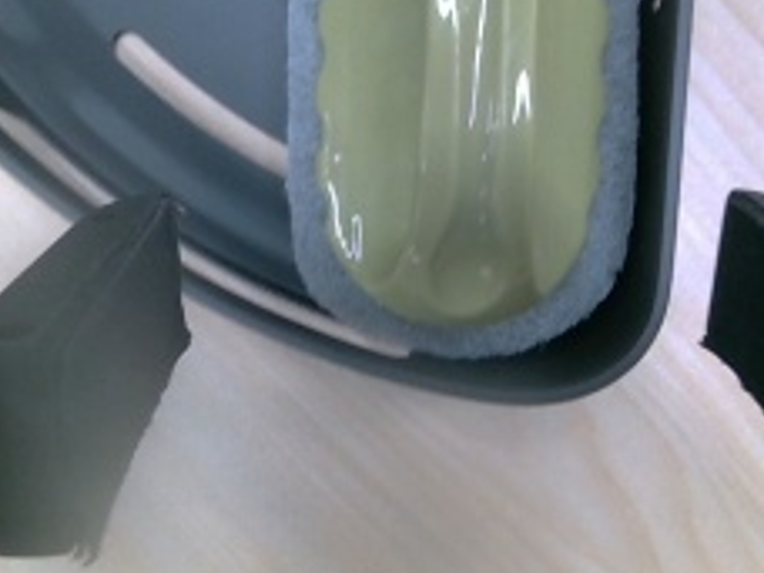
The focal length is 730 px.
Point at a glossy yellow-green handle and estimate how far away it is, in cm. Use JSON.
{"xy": [464, 15], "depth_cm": 14.2}
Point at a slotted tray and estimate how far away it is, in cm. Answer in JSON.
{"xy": [112, 115], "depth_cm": 18.9}
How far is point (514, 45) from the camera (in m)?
0.14
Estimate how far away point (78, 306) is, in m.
0.07
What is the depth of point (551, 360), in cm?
16.4
